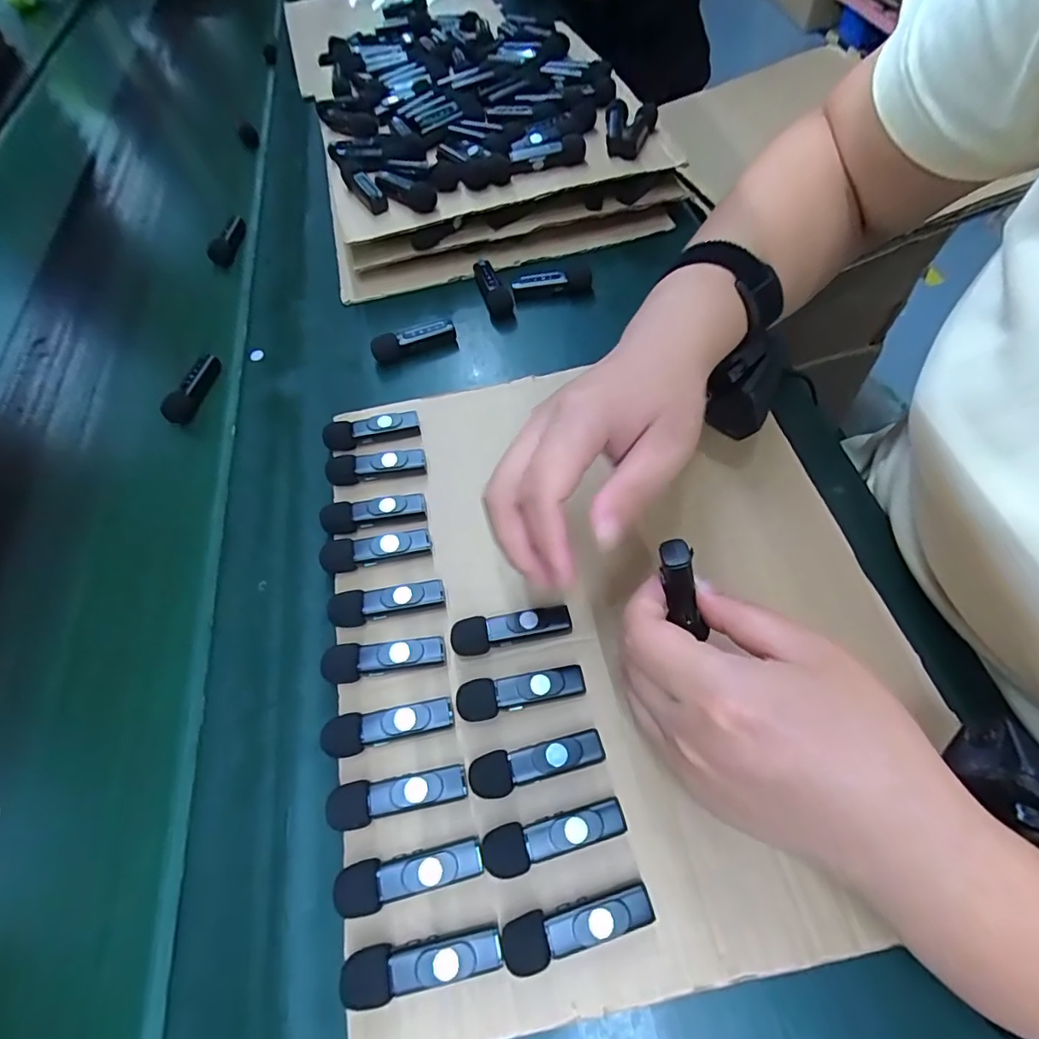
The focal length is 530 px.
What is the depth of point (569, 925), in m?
0.216
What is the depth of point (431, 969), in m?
0.212
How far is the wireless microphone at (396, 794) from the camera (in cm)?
25.2
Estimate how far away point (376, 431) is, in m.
0.357
